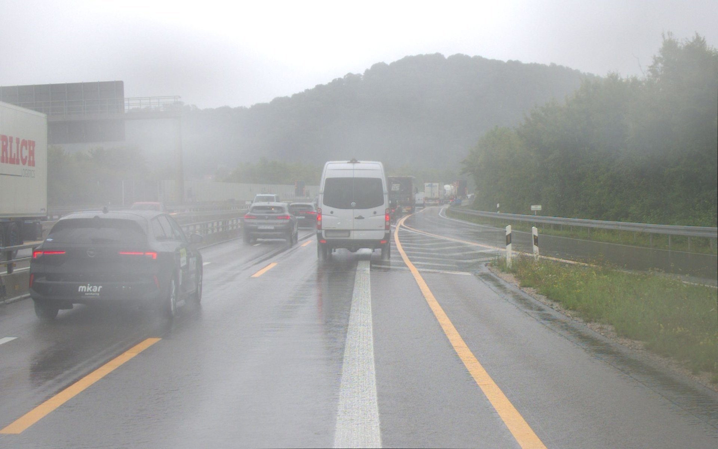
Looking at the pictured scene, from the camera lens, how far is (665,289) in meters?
20.3

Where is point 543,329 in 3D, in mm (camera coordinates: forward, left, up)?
(15825, -2306, -1345)

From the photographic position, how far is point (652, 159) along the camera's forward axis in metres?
56.5

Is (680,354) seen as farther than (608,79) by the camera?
No

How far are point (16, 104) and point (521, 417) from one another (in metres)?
25.1

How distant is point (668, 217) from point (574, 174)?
18413 millimetres

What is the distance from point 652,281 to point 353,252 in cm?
1121

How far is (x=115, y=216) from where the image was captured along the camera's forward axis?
15460 mm

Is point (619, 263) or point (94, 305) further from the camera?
point (619, 263)

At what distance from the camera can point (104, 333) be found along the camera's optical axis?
15390 millimetres

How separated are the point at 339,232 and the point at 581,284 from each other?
1263cm

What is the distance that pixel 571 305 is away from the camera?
1959 cm

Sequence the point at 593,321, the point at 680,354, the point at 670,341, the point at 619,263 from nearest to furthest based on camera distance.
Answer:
the point at 680,354 → the point at 670,341 → the point at 593,321 → the point at 619,263

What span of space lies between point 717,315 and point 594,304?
6.43 ft

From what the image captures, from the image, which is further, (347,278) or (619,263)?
(347,278)

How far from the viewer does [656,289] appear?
21089mm

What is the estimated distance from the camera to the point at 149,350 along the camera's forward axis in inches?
607

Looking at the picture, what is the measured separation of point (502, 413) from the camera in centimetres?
924

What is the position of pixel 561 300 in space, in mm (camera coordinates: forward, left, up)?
(20757, -3315, -1292)

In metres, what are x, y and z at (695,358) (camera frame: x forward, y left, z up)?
(12.89, -3.40, -1.39)

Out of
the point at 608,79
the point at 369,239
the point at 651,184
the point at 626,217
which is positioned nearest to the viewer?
the point at 369,239

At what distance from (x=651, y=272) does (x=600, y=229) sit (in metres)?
31.1

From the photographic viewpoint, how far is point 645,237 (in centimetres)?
4885
